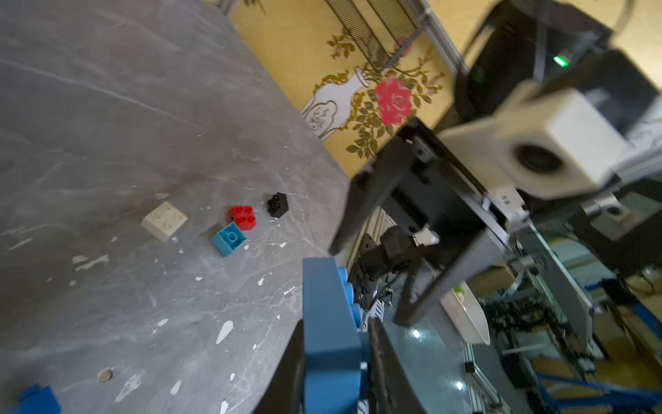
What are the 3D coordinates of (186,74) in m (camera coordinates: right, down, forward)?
(-0.283, -0.229, 0.446)

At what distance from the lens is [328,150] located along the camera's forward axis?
739 mm

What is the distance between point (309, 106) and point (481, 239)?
726 millimetres

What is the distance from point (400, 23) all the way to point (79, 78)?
61.6 cm

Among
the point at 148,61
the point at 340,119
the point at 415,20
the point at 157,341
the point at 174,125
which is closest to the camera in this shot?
the point at 157,341

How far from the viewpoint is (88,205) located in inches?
9.58

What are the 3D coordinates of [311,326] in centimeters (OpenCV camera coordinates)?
(-0.8, 4.3, 8.3)

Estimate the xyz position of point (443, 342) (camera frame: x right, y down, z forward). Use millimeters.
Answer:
(322, 385, 669)

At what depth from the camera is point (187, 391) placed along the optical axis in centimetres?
22.9

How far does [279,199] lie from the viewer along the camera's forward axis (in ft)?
1.367

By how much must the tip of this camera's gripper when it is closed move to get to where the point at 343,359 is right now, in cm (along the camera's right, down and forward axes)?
(0.3, -0.2, -2.0)

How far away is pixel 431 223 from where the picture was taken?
0.181m

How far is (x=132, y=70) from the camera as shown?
363 mm

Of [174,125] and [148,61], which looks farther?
[148,61]

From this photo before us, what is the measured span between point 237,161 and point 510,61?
0.407 m

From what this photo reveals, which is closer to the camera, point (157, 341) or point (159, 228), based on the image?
point (157, 341)

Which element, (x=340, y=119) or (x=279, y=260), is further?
(x=340, y=119)

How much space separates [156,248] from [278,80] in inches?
25.94

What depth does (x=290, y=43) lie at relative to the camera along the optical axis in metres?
0.720

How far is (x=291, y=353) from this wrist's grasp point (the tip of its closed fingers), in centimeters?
2.6

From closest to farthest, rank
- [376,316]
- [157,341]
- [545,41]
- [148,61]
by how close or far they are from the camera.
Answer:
[545,41]
[157,341]
[148,61]
[376,316]

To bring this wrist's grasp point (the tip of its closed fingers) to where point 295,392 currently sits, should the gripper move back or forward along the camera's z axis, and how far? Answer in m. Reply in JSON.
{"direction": "back", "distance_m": 0.033}

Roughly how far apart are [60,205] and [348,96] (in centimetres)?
67.2

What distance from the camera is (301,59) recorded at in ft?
2.391

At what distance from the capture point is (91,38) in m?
0.340

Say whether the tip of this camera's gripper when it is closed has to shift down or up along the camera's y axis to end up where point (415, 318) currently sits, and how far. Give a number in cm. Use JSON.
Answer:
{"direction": "down", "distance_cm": 2.4}

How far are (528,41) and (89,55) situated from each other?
50.6 cm
